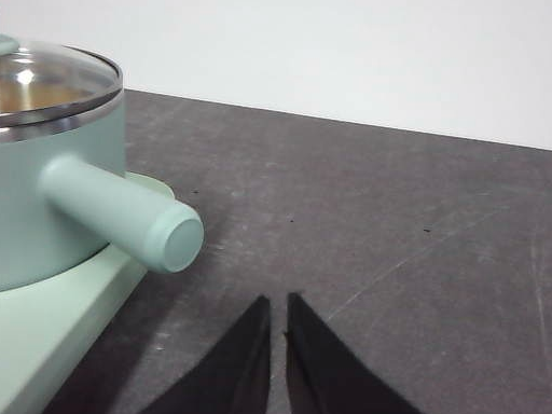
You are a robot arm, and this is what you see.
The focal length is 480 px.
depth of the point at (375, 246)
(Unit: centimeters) 43 cm.
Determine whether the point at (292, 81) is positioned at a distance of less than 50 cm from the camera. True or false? False
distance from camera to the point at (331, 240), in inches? Its depth is about 17 in.
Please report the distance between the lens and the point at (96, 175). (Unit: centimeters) It's roughly 23 cm from the lens.
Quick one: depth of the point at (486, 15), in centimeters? Looks like 63 cm.
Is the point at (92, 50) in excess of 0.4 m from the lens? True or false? True
